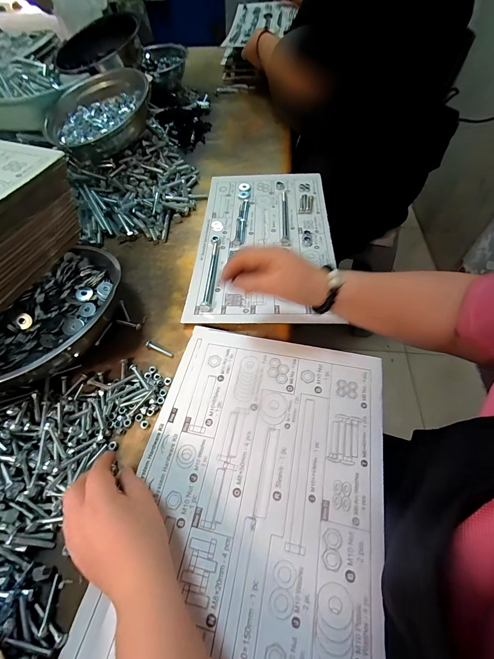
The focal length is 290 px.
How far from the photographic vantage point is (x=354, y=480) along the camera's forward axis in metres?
0.298

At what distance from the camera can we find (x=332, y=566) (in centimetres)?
26.3

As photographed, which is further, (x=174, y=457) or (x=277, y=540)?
(x=174, y=457)

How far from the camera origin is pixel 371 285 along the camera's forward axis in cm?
32.4

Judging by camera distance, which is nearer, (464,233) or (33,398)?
(33,398)

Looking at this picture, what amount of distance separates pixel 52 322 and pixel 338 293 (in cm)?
39.7

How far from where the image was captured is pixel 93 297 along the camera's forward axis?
42.8cm

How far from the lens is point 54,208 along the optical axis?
39.1 centimetres

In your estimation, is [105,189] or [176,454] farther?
[105,189]

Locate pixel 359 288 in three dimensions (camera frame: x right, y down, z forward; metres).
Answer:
(0.126, -0.046, 0.317)

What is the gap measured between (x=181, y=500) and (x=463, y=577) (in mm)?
238

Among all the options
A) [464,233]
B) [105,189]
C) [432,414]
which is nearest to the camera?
[105,189]

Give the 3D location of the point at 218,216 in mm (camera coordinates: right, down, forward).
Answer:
(-57, -226, 571)

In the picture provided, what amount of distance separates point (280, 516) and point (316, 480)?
50mm

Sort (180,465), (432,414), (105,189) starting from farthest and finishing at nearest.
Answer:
(432,414), (105,189), (180,465)

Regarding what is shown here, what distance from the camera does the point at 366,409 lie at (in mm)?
335

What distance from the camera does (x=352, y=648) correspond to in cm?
23.5

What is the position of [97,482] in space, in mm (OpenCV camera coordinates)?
(-131, 134, 250)

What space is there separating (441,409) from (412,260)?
1022 millimetres

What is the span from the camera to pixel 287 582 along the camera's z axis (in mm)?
259

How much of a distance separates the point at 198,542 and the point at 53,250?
0.415 meters

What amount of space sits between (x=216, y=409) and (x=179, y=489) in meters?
0.091

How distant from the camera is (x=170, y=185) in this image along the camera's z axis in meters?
0.584
